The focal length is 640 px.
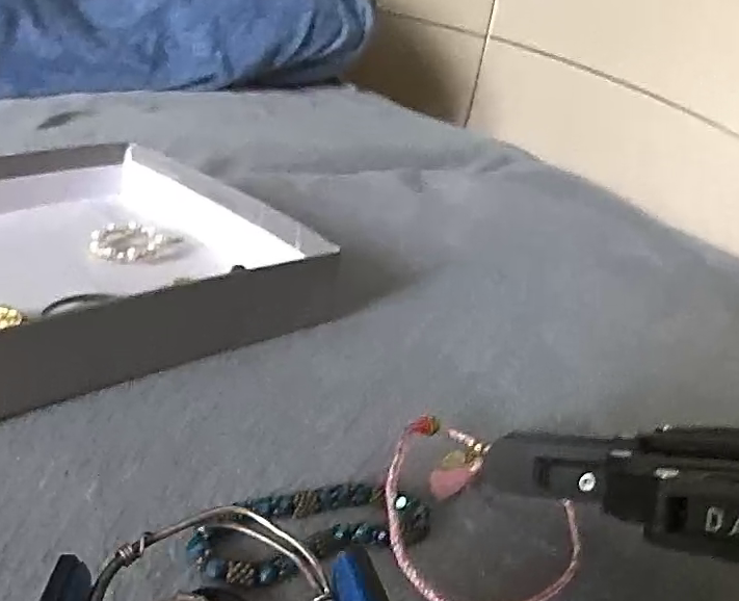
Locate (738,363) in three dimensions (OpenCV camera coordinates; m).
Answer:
(0.290, 0.034, 0.437)

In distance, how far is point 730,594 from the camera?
0.664ft

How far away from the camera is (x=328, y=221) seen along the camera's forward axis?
0.448 meters

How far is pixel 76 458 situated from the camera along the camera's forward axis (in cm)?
18.1

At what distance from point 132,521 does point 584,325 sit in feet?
1.029

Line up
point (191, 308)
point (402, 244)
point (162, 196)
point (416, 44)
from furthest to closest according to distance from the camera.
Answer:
point (416, 44), point (402, 244), point (162, 196), point (191, 308)

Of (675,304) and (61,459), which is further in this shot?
(675,304)

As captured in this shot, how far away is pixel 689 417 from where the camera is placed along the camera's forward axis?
0.327 meters

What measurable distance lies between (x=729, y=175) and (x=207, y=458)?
131.2 cm

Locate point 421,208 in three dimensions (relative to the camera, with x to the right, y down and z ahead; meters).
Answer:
(0.045, -0.077, 0.532)

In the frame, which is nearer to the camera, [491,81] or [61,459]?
[61,459]

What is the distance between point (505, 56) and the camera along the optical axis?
152.6 cm

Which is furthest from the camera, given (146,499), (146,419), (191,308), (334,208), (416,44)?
(416,44)

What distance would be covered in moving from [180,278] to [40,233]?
9.1cm

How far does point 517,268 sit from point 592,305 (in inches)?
2.39

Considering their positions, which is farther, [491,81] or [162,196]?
[491,81]

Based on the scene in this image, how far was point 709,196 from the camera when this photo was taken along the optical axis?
1.213 metres

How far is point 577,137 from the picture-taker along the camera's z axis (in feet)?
4.688

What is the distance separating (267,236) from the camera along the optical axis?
0.325 metres

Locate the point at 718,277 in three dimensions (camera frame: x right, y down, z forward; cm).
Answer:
(38.3, -4.1, 62.3)

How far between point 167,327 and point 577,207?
57.1 cm

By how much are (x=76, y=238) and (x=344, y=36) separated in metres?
0.834

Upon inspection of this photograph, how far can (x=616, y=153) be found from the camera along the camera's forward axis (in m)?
1.363
